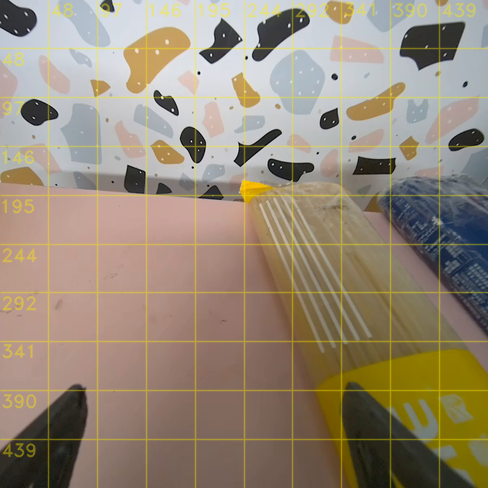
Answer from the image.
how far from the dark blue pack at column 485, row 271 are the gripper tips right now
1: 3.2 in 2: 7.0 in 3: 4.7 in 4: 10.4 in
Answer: 2
